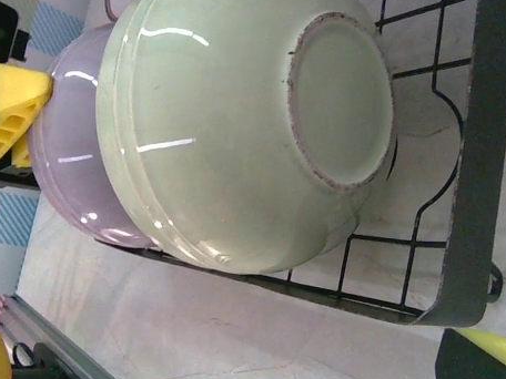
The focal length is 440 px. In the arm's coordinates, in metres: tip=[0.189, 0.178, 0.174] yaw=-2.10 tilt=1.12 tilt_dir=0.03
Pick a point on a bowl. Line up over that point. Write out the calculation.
Bowl: pixel (244, 109)
Going straight down, the gripper lands at: (494, 362)
Error right in the picture: about -0.017 m
Error up in the picture: about 0.082 m
Picture right, in the arm's axes = (cos(yaw), sin(yaw)) = (cos(-2.10), sin(-2.10)) = (-0.505, -0.863)
Picture up, in the arm's axes = (-sin(yaw), cos(yaw)) = (0.863, -0.505)
Move = error right * picture right + error up * picture up = -0.017 * (-0.505, -0.863) + 0.082 * (0.863, -0.505) = (0.079, -0.027) m
New position = tip + move = (0.189, 0.178) + (0.079, -0.027) = (0.268, 0.151) m
Length of the move = sqrt(0.079^2 + (-0.027)^2) = 0.083 m
Lined up before the move (within 0.02 m)? 0.083 >= 0.02, so no
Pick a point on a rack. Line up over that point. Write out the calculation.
Rack: pixel (471, 280)
Going straight down, the gripper lands at: (494, 362)
Error right in the picture: about 0.014 m, ignoring height (the point only appears left of the landing spot because of the viewpoint)
Error up in the picture: about 0.028 m
Picture right, in the arm's axes = (cos(yaw), sin(yaw)) = (cos(-2.10), sin(-2.10)) = (-0.505, -0.863)
Picture up, in the arm's axes = (-sin(yaw), cos(yaw)) = (0.863, -0.505)
Move = error right * picture right + error up * picture up = 0.014 * (-0.505, -0.863) + 0.028 * (0.863, -0.505) = (0.017, -0.026) m
New position = tip + move = (0.189, 0.178) + (0.017, -0.026) = (0.206, 0.152) m
Length of the move = sqrt(0.017^2 + (-0.026)^2) = 0.031 m
Lined up before the move (within 0.02 m)? 0.031 >= 0.02, so no
